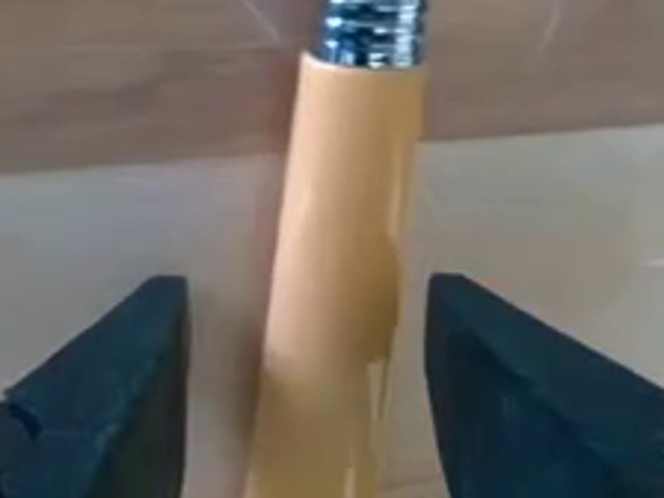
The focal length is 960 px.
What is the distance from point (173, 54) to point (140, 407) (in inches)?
1.57

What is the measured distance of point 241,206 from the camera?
10.7cm

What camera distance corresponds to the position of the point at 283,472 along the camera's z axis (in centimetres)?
11.3

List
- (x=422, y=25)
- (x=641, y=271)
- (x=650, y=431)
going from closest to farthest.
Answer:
(x=650, y=431) < (x=422, y=25) < (x=641, y=271)

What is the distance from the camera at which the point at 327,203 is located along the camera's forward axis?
0.338 ft

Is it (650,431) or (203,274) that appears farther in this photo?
(203,274)

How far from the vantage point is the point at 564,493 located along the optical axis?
77 millimetres

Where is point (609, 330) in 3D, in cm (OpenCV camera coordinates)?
(3.7, 1.1, 13.7)

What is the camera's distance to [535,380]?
0.268 ft

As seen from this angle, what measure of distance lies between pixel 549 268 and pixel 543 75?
0.086 feet

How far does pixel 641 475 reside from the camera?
6.8cm

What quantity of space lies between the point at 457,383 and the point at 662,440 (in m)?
0.026

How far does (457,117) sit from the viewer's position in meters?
0.114

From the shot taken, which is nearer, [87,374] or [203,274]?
[87,374]

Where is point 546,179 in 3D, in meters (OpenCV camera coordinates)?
(0.026, -0.009, 0.123)

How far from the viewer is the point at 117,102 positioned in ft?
0.317

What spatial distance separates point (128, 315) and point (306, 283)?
2.2 cm

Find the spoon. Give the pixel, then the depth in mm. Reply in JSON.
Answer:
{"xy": [342, 179], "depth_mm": 102}
